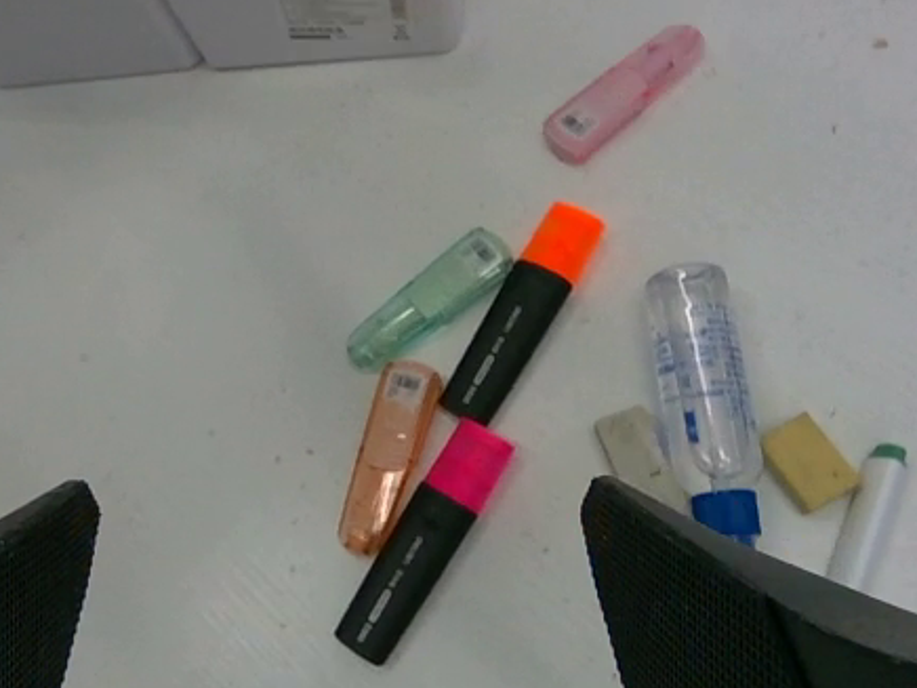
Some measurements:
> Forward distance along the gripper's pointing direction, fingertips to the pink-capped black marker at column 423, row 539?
Something like 8.3 cm.
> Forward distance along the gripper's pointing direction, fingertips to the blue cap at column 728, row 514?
Something like 7.1 cm.
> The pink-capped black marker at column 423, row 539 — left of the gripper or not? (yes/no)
no
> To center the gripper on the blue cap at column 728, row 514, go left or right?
Going by the photo, right.
